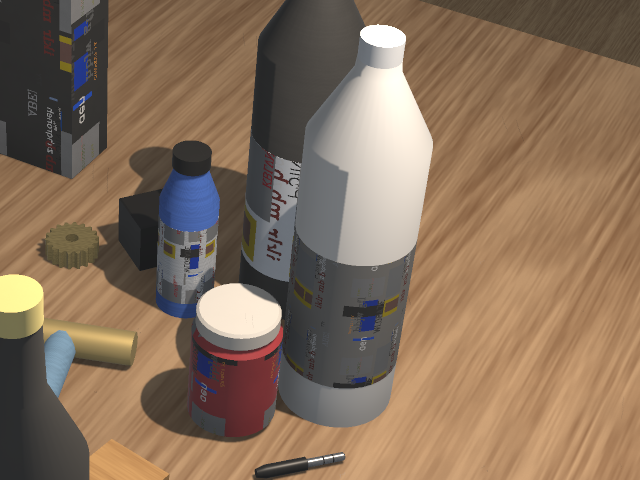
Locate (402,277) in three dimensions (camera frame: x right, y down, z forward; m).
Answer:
(0.058, 0.027, 1.039)

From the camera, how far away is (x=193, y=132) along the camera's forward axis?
4.623ft

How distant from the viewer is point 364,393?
109.0 centimetres

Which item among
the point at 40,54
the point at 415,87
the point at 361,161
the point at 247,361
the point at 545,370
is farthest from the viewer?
the point at 415,87

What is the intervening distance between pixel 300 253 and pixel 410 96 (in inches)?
5.59

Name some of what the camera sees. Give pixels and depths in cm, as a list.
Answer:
- gear (71, 245): 122.4 cm
- jar (234, 360): 103.3 cm

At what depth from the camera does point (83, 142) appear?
1324 millimetres

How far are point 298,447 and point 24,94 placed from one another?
0.43 m

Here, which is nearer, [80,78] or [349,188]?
[349,188]

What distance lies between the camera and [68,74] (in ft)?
4.14

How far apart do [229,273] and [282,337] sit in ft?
0.64

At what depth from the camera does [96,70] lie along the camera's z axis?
1302 mm

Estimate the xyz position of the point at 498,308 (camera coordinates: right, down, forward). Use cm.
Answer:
(15.1, 5.8, 123.8)

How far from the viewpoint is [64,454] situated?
0.78 metres

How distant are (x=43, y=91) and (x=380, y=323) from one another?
1.362 feet

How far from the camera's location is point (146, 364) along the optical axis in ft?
3.74

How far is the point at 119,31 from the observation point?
1.55 meters

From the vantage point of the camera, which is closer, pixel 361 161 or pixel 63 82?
pixel 361 161
